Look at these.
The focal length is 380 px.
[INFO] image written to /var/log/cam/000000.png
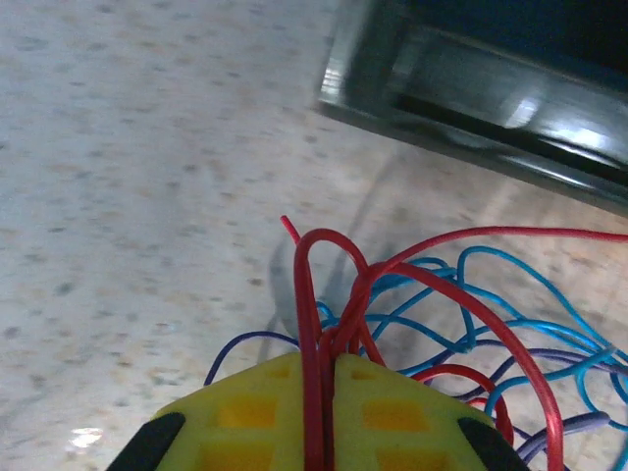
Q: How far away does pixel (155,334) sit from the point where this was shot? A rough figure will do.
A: 0.11 m
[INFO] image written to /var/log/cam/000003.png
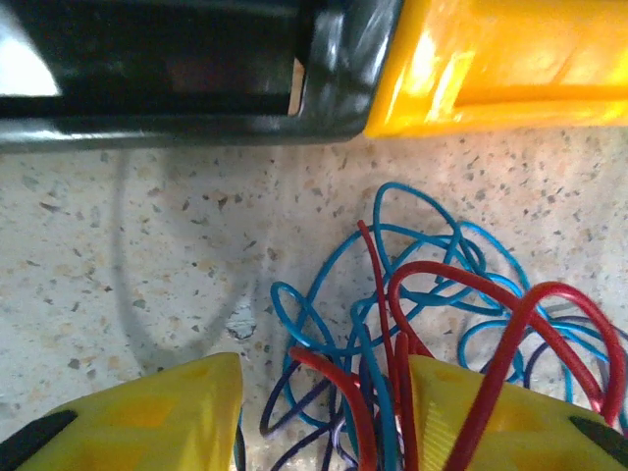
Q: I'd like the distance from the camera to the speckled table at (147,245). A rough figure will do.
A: 0.09 m
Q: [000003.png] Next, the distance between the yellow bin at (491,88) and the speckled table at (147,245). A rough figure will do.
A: 0.09 m
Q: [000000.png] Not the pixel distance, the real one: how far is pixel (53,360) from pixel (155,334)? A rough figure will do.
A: 0.03 m
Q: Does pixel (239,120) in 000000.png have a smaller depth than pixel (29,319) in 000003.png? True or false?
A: false
